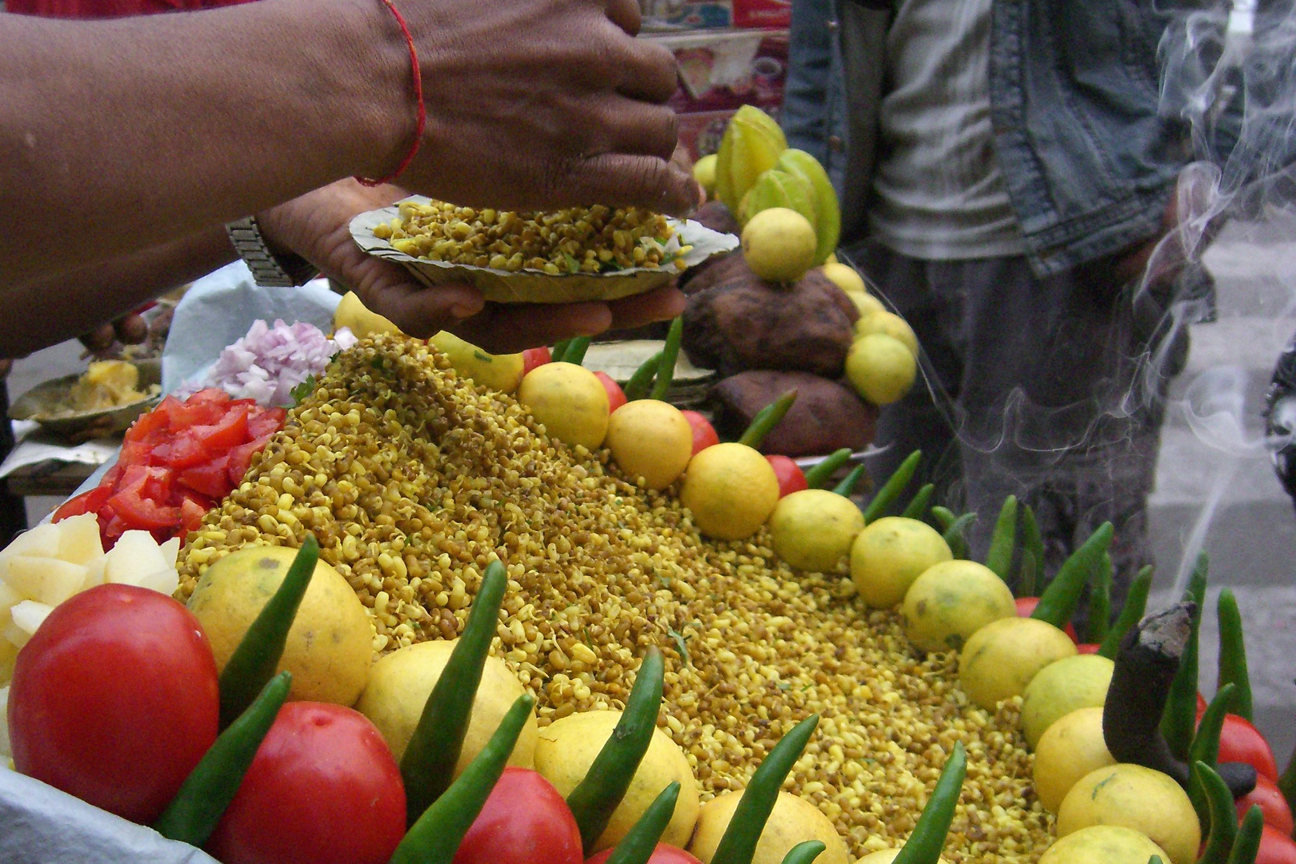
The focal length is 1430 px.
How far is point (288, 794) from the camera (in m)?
0.36
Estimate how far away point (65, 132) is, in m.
0.34
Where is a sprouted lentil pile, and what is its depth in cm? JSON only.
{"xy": [625, 595], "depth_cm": 56.6}
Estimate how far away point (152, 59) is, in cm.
35.4
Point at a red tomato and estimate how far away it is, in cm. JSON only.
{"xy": [114, 701], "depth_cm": 35.7}
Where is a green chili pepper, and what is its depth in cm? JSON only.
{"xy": [453, 701], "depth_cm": 38.5}
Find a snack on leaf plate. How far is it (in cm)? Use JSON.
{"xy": [535, 280], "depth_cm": 49.9}
